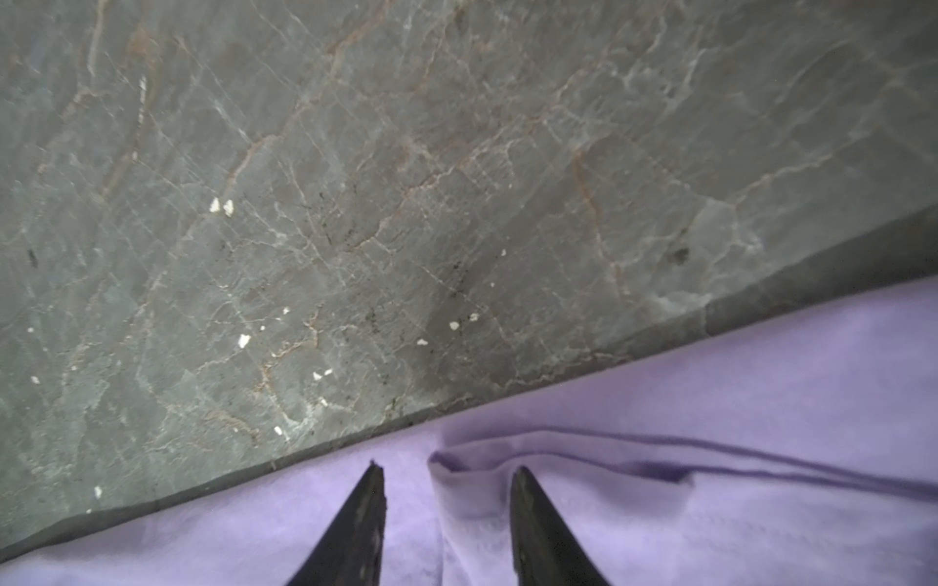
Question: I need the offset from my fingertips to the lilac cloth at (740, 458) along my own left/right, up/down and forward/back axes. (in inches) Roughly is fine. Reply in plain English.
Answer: Using the gripper's own axes, the move from the fingertips to the lilac cloth at (740, 458) is 3 inches right, 0 inches up and 0 inches back.

